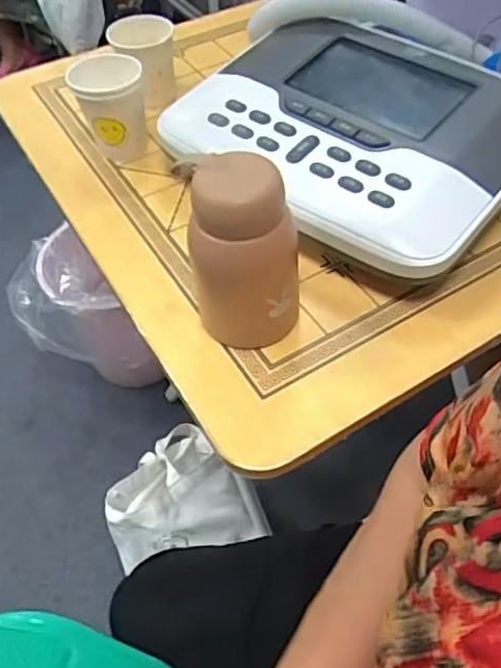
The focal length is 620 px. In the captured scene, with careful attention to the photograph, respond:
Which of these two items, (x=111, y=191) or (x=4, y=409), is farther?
(x=4, y=409)

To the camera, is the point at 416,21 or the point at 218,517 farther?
the point at 218,517

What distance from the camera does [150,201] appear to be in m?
0.581

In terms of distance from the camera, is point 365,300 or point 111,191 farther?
point 111,191

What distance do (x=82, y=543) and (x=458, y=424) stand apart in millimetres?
932

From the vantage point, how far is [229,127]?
53.5 centimetres

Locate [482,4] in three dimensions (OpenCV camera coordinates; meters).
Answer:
(0.218, -0.309, 0.564)

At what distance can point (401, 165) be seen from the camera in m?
0.481

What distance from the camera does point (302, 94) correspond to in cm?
54.5

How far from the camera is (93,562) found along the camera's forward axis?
1.099 m

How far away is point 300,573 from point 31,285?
78.4 centimetres

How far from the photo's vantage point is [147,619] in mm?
595

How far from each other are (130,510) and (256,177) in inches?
23.89

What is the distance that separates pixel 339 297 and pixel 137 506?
505 millimetres

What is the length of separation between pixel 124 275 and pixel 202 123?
153 mm

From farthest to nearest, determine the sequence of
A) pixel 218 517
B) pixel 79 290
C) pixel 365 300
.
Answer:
pixel 79 290 > pixel 218 517 > pixel 365 300

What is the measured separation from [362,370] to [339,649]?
18.2 centimetres

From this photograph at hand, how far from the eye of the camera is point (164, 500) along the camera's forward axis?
35.01 inches

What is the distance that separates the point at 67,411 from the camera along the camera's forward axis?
4.160 feet

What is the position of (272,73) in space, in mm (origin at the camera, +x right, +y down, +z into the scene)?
(21, -242, 568)

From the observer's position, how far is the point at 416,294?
0.485 m

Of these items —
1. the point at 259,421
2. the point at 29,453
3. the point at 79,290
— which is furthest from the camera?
the point at 29,453

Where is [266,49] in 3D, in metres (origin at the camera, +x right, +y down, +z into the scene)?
(0.016, -0.280, 0.603)
